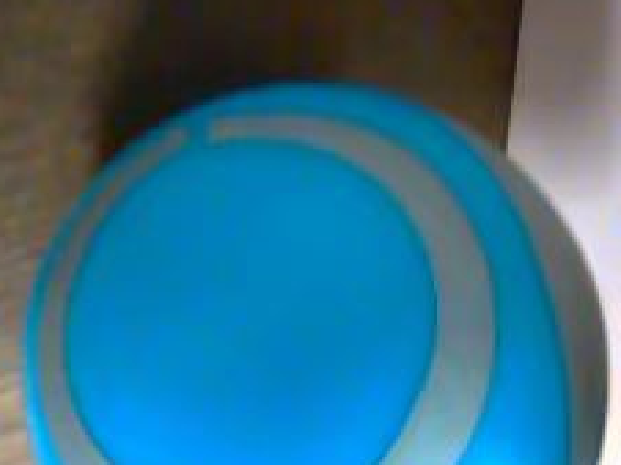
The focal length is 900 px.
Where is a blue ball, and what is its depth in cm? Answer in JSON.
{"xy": [317, 353], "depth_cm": 7.2}
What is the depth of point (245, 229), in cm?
7.7
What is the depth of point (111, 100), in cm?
11.1
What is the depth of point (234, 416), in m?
0.072
